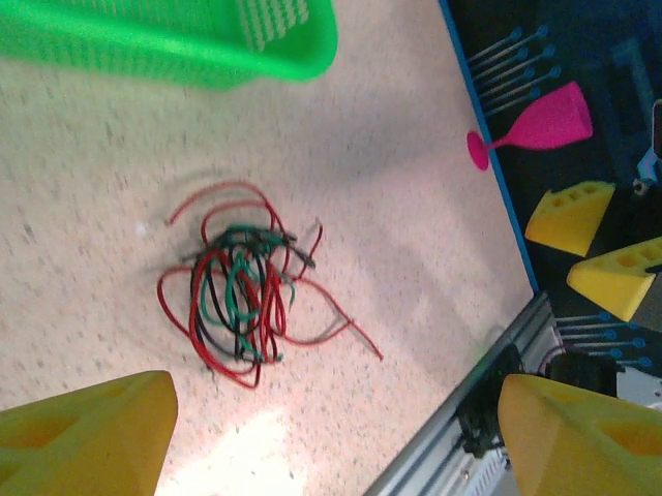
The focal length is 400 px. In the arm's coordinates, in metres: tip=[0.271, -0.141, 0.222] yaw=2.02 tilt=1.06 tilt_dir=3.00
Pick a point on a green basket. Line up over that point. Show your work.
Green basket: at (212, 43)
Spot straight below the gripper: (90, 388)
Gap right in the picture ≈ 0.004 m
Gap up in the picture ≈ 0.190 m
Picture right, in the arm's axes = (cos(yaw), sin(yaw)) = (cos(2.02), sin(2.02)) = (-0.434, 0.901)
Picture up, in the arm's axes = (-sin(yaw), cos(yaw)) = (-0.901, -0.434)
Move = gap right × picture right + gap up × picture up = 0.004 × (-0.434, 0.901) + 0.190 × (-0.901, -0.434) = (-0.173, -0.079) m
Goal = tip + move = (0.271, -0.141) + (-0.173, -0.079) = (0.098, -0.220) m
Distance to move = √((-0.173)² + (-0.079)²) = 0.190 m
Lined up before moving (within 0.02 m)? 0.190 ≥ 0.02, so no
